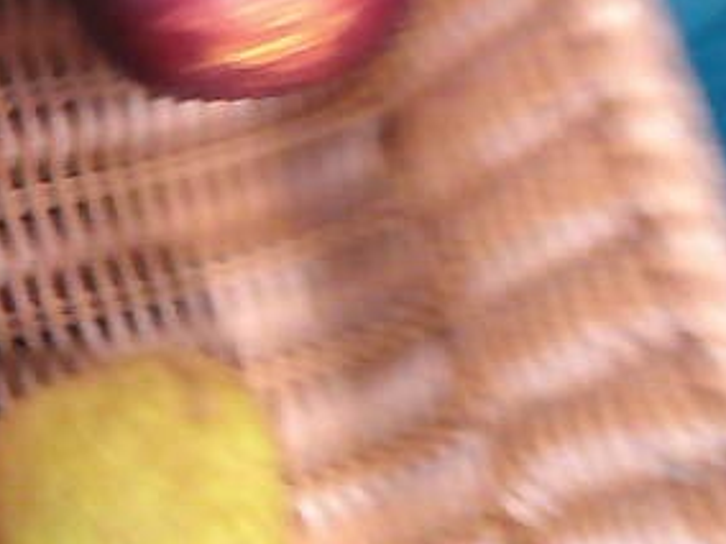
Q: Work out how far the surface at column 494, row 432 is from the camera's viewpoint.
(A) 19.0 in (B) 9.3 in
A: B
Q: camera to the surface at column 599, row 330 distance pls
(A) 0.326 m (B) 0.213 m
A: B
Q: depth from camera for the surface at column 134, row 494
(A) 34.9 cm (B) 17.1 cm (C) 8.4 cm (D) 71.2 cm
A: B
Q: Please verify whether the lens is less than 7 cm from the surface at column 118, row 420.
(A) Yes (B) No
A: B
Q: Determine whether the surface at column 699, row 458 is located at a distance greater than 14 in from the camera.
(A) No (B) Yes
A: A
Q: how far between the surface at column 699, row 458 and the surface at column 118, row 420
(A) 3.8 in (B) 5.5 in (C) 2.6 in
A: A
